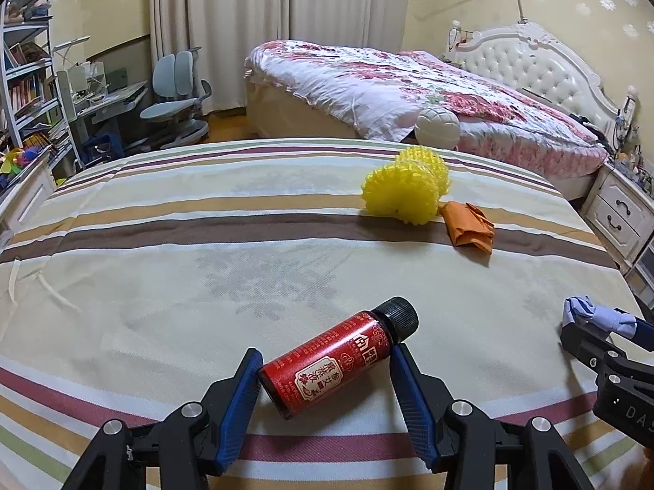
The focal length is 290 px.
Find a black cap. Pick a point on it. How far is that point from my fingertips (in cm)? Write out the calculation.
Where the fingertips would meet: at (325, 357), depth ~ 13.1 cm
Black cap: at (397, 311), depth ~ 11.8 cm
Ahead = object depth - fingertip depth = 11.8 - 13.1 = -1.3 cm
Right of the fingertips ~ 3.1 cm
Down from the fingertips ~ -2.3 cm
Total distance = sqrt(ahead**2 + right**2 + down**2) = sqrt((-1.3)**2 + 3.1**2 + (-2.3)**2) = 4.1 cm
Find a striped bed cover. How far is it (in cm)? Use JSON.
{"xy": [136, 288], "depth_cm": 15.4}
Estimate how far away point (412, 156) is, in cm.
19.0
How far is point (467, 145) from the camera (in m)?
0.544
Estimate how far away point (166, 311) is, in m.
0.144
